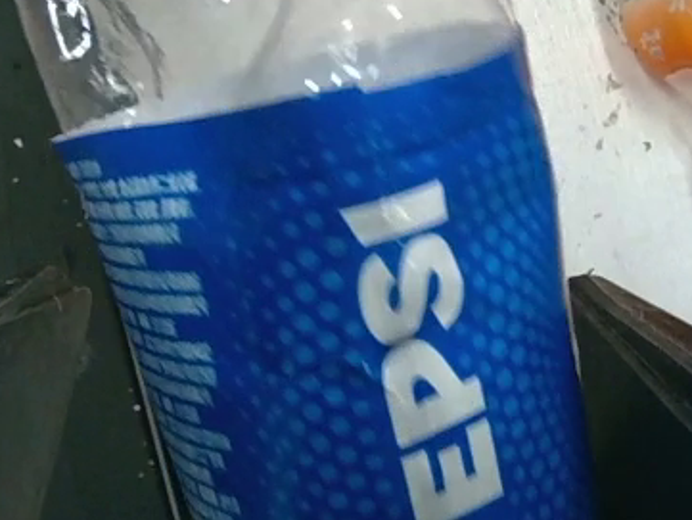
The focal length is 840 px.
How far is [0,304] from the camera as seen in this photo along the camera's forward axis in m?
0.121

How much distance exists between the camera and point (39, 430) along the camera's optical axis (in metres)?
0.132

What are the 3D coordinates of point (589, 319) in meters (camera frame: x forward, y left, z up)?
(0.127, -0.037, -0.009)

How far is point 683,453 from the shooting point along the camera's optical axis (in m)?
0.100

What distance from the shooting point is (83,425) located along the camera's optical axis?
0.368 metres

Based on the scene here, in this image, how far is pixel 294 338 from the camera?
3.29 inches

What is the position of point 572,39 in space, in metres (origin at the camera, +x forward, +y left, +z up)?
(0.383, -0.105, 0.103)

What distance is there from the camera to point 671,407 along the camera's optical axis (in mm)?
103

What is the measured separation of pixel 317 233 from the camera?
0.264 feet

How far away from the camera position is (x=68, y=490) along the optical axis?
0.367 metres

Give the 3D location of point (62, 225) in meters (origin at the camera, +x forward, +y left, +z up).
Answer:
(0.368, 0.126, 0.016)

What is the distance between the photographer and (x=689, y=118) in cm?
38.5
